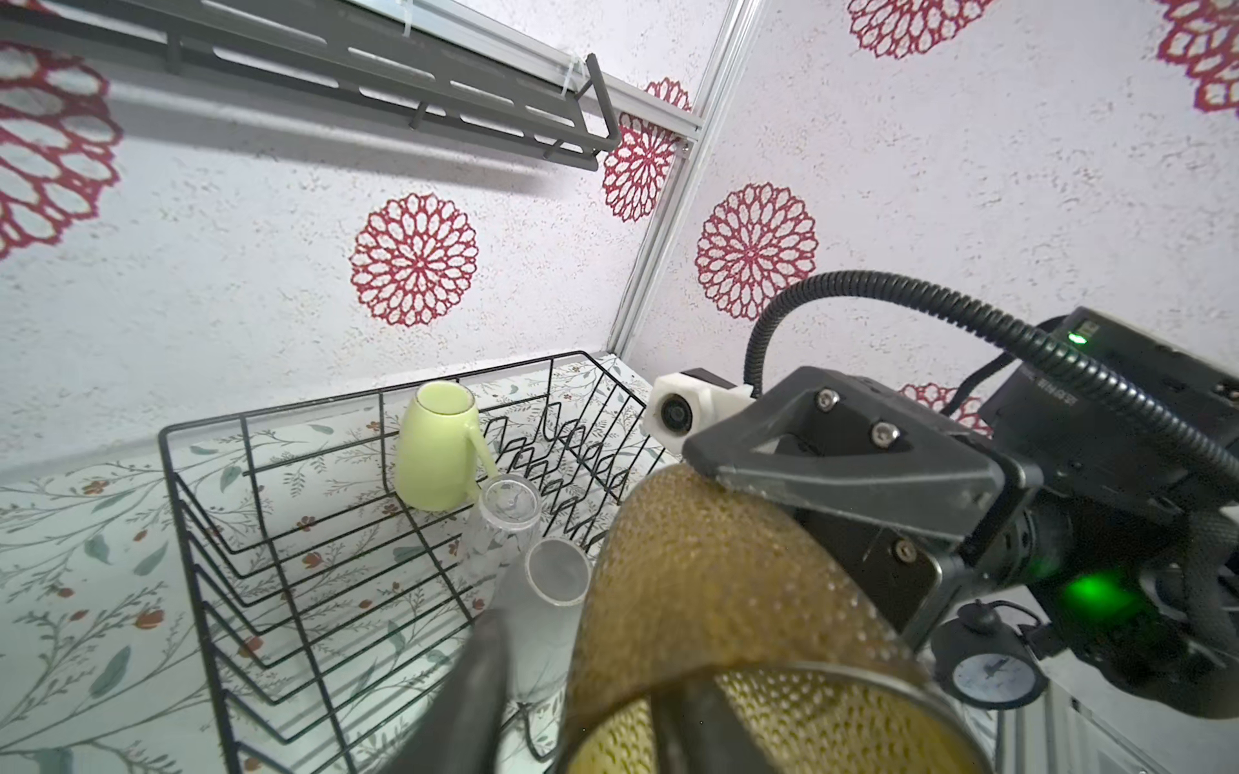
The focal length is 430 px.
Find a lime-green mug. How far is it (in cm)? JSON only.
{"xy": [441, 444], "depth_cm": 39.9}
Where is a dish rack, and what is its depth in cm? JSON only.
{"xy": [337, 608], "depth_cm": 35.8}
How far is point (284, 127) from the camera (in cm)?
38.5
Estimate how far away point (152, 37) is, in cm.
27.8
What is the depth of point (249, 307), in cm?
44.1
